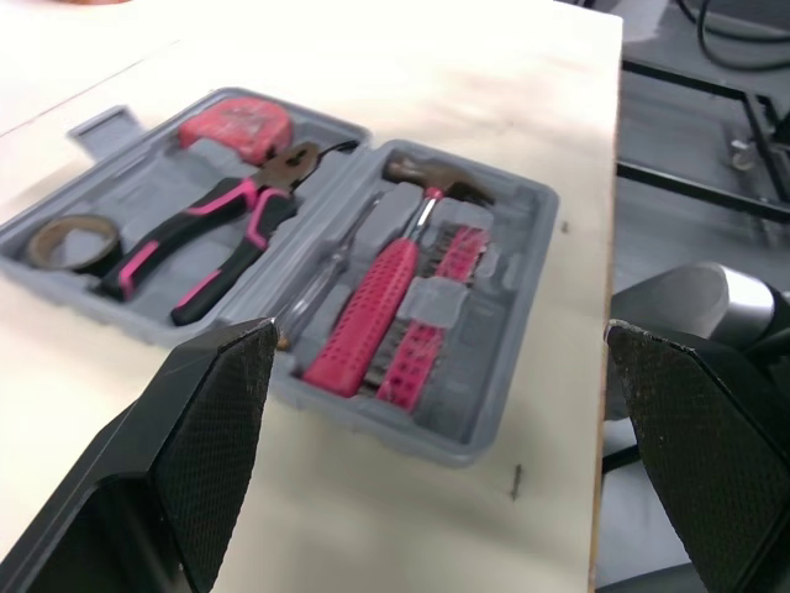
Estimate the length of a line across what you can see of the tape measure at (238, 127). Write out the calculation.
Actual size ≈ 6.5 cm
Opposite edges: (192, 116), (292, 140)
Size in the image = sqrt((292 - 192)^2 + (140 - 116)^2) = 103 px
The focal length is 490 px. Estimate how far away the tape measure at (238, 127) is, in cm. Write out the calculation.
Distance = focal length * actual size / size in the image = 490 * 6.5 / 103 = 30.9 cm
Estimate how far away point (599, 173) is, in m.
0.367
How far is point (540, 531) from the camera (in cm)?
18.2
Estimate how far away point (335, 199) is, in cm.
27.7
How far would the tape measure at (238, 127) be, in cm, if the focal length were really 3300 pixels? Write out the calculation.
Distance = focal length * actual size / size in the image = 3300 * 6.5 / 103 = 208.3 cm
